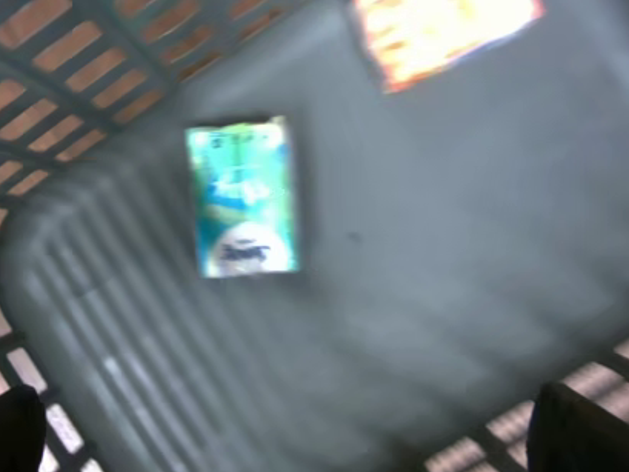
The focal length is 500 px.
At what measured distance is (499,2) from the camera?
24.2cm

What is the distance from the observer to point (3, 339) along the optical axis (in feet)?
0.80

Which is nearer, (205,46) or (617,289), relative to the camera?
(205,46)

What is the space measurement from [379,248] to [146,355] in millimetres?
141

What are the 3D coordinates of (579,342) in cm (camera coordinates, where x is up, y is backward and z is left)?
(-5.6, -27.2, -13.7)

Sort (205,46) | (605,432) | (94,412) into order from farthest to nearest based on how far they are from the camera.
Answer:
(94,412)
(205,46)
(605,432)

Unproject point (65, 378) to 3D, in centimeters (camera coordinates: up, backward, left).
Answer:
(-2.6, -8.7, 4.5)

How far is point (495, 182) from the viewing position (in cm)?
27.3

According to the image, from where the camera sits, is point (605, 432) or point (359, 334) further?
point (359, 334)

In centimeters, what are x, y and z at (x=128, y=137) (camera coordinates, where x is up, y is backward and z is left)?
(5.3, -26.3, 10.1)

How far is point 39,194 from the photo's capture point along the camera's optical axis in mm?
257

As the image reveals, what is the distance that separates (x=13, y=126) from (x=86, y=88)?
0.03 metres

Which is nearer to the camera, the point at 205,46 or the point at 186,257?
the point at 205,46

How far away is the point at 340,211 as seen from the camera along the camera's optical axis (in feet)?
0.89

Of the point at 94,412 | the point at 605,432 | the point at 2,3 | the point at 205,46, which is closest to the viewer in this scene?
the point at 605,432

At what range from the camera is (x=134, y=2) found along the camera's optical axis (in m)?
0.17

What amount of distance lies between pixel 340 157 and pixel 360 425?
14.5 cm

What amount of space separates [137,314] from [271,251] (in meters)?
0.09

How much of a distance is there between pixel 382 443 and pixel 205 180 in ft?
0.55

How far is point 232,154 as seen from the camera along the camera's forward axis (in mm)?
240

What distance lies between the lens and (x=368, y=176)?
0.27m

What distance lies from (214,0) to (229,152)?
0.222 feet

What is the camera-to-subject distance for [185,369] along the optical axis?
272 millimetres
